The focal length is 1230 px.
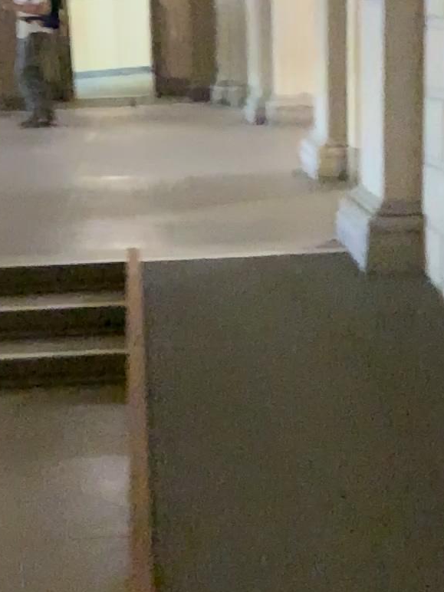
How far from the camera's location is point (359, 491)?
3.47m

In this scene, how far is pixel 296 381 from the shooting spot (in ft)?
13.9

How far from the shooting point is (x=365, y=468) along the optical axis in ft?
11.8

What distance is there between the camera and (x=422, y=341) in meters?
4.57

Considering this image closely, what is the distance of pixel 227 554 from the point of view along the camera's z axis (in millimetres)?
3178

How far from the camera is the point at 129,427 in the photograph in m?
3.72
